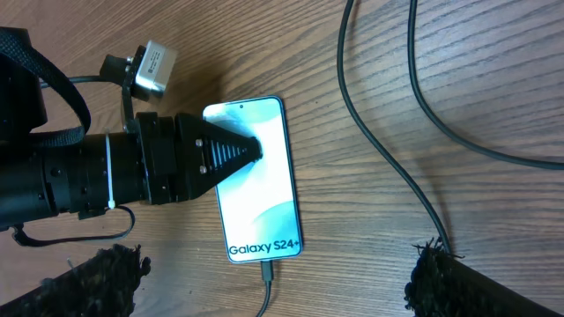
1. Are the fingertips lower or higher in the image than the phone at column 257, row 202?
lower
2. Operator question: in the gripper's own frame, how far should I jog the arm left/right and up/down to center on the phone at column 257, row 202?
2.3 cm to the left, 8.7 cm down
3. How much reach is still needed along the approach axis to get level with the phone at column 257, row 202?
16.8 cm
